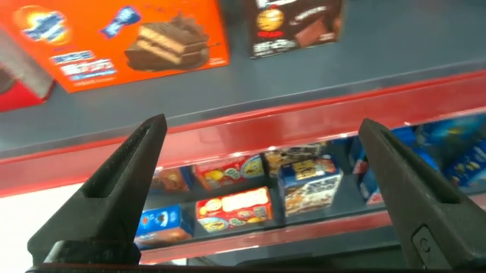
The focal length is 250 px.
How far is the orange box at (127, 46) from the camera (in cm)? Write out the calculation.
Real span ≈ 18.3 cm
Endpoints: (20, 46), (227, 46)
Span in pixels = 227 - 20 = 207 px
Distance = focal length * real span / span in pixels = 250 * 18.3 / 207 = 22.1 cm
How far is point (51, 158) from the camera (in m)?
0.226
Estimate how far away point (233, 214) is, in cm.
50.0
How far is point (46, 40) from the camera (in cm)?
21.4
